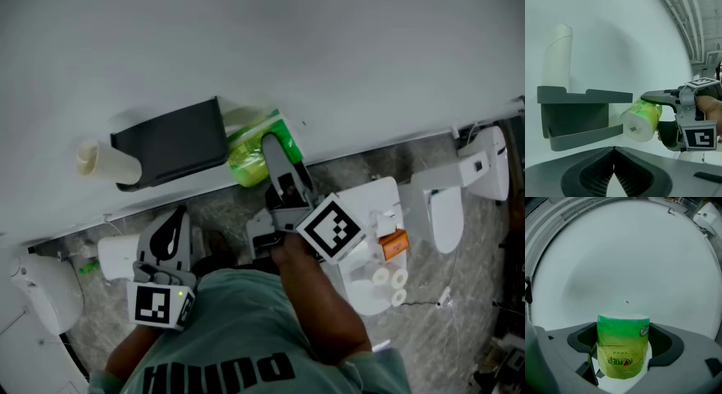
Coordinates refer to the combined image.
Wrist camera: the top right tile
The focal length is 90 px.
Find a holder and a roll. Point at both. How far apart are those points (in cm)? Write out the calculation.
Holder: at (580, 116), depth ≈ 20.3 cm
Roll: at (639, 120), depth ≈ 19.8 cm
Difference in the image plane ≈ 13.6 cm
Depth difference = 20.3 − 19.8 = 0.5 cm
Total distance = √(difference in the image plane² + depth difference²) = √(13.6² + 0.5²) = 13.6 cm
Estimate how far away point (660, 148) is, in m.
0.509
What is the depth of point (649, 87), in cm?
39.0
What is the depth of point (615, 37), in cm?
25.8
